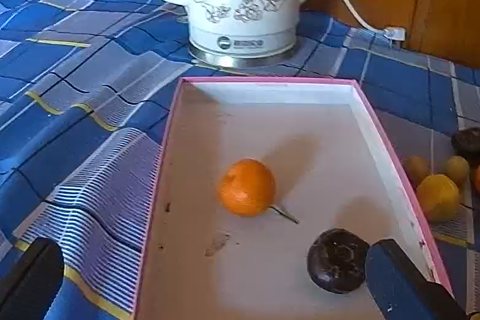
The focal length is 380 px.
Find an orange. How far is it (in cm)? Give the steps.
Position in the image: (245, 189)
Edge pixels: (246, 159), (246, 216)
Apparent span = 216 − 159 = 57 px
True span ≈ 4.1 cm
Depth = focal length × true span / apparent span = 380 × 4.1 / 57 = 27.3 cm
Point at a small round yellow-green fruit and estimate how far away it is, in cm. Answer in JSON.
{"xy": [438, 197], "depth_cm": 26.2}
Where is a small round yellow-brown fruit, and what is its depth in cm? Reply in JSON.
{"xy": [455, 167], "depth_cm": 29.8}
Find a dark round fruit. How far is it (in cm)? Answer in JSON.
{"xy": [337, 256], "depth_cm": 21.7}
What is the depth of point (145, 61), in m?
0.487
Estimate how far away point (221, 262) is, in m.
0.247
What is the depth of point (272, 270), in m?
0.240
